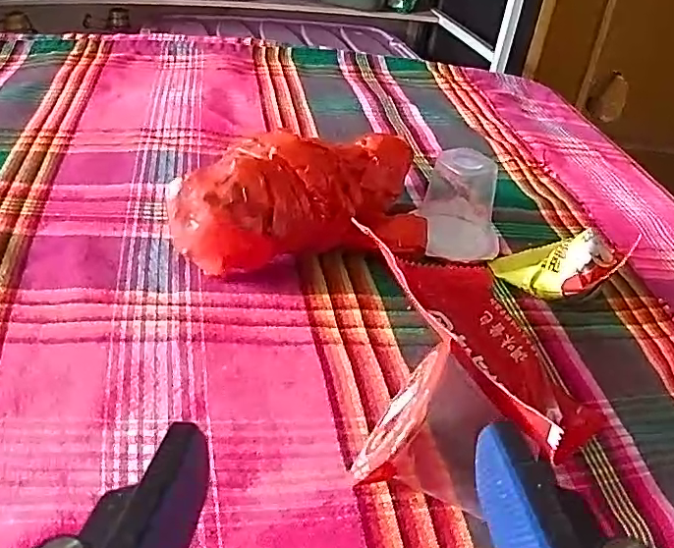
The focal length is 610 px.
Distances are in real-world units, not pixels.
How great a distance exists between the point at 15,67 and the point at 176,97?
134 millimetres

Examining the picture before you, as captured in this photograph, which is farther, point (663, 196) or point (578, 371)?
point (663, 196)

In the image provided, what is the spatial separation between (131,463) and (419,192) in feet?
0.681

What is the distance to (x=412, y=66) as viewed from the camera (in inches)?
18.64

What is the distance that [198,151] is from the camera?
1.012 feet

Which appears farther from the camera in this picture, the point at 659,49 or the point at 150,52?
the point at 659,49

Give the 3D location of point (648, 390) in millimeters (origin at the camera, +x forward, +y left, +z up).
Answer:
(220, -127, -47)

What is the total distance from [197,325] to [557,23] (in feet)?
3.631

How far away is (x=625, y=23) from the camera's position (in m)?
1.097

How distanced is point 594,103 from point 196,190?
1231 millimetres

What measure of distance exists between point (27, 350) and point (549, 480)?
0.549ft

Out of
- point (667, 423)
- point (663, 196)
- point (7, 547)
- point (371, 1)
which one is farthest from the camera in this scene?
point (371, 1)

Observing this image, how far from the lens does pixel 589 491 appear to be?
0.176 meters

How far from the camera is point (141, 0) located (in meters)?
1.016

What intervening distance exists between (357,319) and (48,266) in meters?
0.123

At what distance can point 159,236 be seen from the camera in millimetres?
247

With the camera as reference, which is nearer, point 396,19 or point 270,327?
point 270,327

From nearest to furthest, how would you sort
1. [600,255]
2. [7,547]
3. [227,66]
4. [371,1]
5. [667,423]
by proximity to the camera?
[7,547]
[667,423]
[600,255]
[227,66]
[371,1]

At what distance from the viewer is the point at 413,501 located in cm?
16.6

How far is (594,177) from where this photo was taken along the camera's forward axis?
14.81 inches

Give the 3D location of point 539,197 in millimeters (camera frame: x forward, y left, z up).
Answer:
(334, -117, 44)

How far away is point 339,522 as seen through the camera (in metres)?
0.158

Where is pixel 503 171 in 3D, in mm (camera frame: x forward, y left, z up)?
(354, -101, 62)
